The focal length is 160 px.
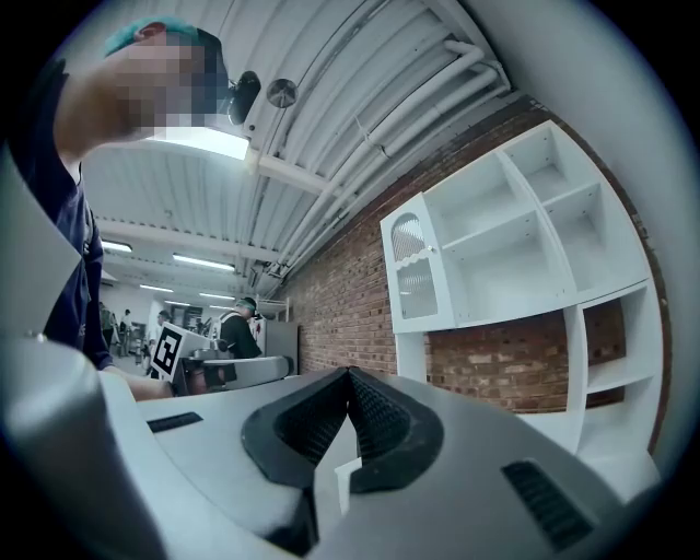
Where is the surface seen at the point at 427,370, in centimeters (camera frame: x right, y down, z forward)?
(45.8, 52.7, 87.6)

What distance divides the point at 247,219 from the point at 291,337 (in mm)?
1918

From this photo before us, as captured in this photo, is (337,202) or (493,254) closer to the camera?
(493,254)

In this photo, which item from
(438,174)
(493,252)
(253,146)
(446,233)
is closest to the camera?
(493,252)

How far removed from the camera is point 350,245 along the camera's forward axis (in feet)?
5.766

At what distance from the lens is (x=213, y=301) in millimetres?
3767

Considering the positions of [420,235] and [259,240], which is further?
[259,240]

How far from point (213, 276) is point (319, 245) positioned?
3187mm

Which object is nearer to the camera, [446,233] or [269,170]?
[446,233]

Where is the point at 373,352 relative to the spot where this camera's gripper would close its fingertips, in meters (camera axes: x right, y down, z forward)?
(0.190, 0.515, 1.168)

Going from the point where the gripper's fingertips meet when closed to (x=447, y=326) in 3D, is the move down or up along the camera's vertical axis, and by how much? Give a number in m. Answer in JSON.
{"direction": "down", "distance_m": 0.109}

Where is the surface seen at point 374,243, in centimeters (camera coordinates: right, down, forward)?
(21.3, -35.4, 145.1)

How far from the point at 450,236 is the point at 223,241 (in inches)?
134.56

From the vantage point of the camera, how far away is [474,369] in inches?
26.34

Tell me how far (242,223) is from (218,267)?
111.1 centimetres

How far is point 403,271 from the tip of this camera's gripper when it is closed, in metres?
0.732

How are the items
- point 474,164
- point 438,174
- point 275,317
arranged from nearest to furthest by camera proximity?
point 474,164 → point 438,174 → point 275,317

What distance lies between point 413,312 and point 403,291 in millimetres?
113

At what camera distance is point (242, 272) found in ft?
11.874

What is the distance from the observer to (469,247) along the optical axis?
23.97 inches

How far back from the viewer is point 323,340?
6.278ft

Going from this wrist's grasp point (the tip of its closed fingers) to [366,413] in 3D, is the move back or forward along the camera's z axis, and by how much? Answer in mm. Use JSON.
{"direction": "back", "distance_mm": 23}

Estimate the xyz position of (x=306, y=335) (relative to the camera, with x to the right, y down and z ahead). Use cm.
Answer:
(-64.3, 76.6, 230.6)

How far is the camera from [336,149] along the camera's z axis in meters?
1.346

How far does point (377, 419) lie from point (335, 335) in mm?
1737

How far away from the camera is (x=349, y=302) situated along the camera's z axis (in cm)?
162.5

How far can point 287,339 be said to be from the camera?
2354mm
